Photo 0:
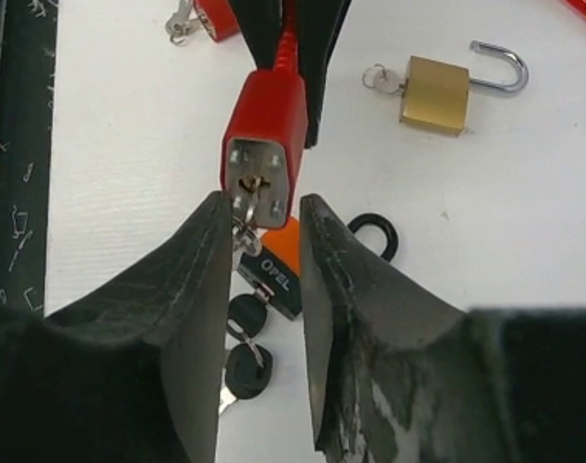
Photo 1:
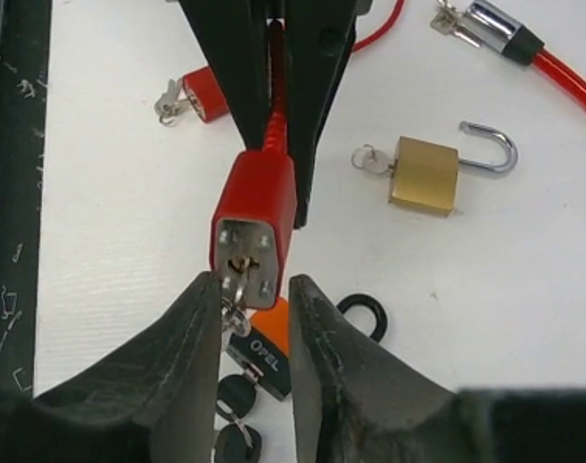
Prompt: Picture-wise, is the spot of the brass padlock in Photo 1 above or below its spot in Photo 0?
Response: Below.

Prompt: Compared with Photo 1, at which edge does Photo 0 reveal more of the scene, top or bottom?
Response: Bottom.

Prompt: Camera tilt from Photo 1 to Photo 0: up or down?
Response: Down.

